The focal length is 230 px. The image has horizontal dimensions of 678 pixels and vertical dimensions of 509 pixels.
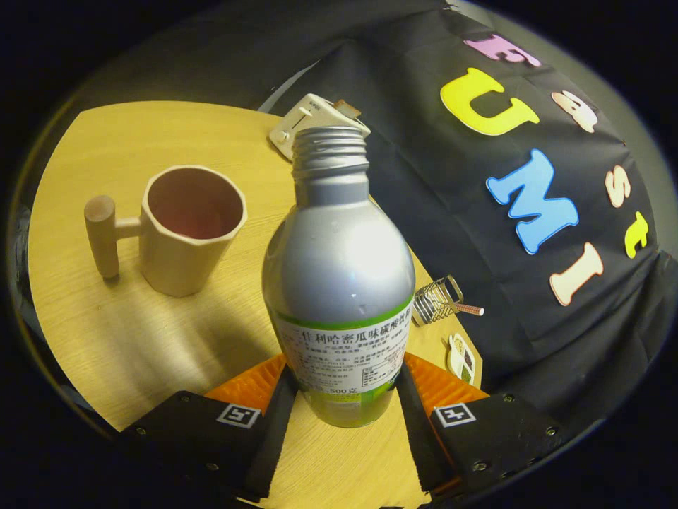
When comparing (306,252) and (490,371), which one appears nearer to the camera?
(306,252)

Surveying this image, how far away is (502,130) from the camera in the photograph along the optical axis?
1.562 feet

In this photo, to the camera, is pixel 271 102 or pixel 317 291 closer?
pixel 317 291

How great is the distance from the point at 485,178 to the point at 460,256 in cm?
29.5

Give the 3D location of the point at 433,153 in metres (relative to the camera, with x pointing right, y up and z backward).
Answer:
(0.288, 0.364, -0.610)

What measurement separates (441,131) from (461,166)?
0.146m

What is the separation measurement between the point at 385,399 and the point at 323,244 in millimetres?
115

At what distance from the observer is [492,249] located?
0.605 metres

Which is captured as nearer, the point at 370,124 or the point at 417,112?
the point at 417,112

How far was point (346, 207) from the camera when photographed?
0.264 feet

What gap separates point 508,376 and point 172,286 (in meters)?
0.979

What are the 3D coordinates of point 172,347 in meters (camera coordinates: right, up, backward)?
(-0.163, -0.099, -0.163)

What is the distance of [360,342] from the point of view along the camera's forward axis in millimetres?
79

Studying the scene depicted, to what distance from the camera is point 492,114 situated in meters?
0.470

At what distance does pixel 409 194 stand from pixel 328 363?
2.280 ft

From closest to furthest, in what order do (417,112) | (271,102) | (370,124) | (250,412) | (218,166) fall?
1. (250,412)
2. (218,166)
3. (417,112)
4. (370,124)
5. (271,102)

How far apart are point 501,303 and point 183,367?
83.4 cm

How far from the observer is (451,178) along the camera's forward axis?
2.002ft

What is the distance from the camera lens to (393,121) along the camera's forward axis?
0.630 m

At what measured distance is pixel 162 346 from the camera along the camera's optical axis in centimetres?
15.6

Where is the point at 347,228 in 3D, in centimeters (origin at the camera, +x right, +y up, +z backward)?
(0.3, 1.0, -7.7)

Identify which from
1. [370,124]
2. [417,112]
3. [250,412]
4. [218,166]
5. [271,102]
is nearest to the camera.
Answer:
[250,412]

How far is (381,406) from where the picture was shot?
4.42 inches
